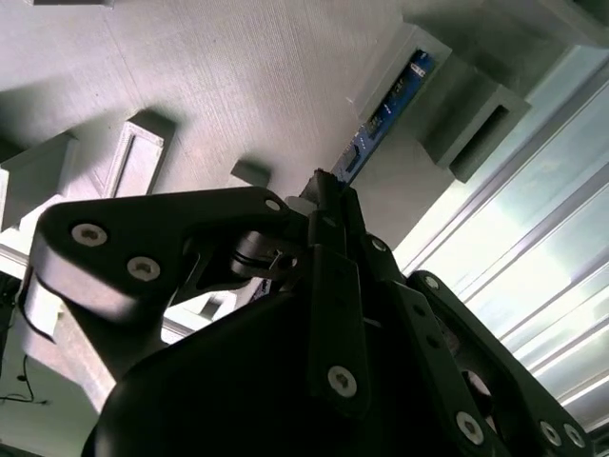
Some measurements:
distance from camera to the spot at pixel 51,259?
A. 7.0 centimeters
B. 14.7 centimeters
A. 7.0 centimeters
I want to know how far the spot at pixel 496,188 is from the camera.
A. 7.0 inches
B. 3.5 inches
A. 7.0 inches
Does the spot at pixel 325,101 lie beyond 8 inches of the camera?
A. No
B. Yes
A. No
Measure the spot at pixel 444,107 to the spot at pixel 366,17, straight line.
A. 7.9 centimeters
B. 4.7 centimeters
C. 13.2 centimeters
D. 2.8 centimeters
B. 4.7 centimeters
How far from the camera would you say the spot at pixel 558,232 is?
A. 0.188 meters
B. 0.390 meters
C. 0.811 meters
A. 0.188 meters
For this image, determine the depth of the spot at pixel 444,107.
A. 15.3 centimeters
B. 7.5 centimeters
A. 15.3 centimeters
